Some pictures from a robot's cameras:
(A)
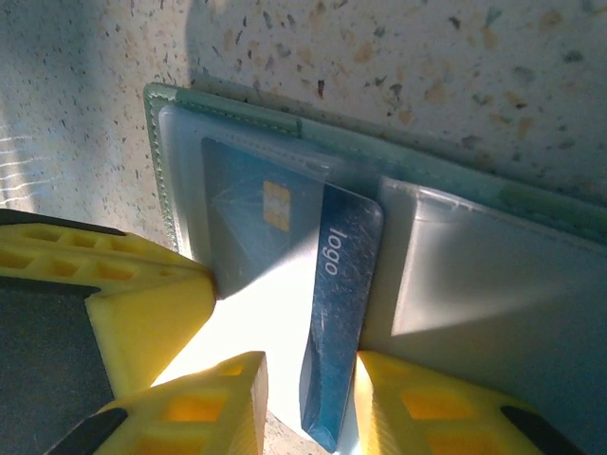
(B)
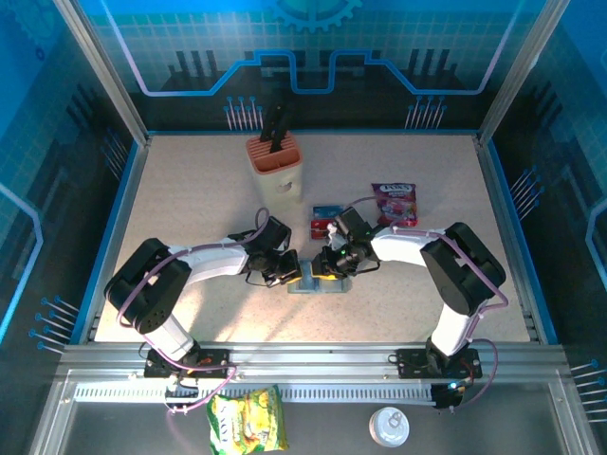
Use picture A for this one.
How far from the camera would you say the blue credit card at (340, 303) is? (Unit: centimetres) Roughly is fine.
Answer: 8
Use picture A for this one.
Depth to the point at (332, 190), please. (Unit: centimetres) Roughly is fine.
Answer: 7
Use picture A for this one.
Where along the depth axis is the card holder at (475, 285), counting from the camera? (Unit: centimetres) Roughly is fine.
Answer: 7
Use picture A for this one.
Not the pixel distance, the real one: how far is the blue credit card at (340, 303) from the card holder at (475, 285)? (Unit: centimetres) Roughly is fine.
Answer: 3
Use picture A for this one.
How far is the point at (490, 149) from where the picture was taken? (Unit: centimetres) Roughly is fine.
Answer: 6
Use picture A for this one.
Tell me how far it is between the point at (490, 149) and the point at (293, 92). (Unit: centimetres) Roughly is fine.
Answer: 4
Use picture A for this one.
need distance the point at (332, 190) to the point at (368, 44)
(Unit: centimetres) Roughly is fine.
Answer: 3
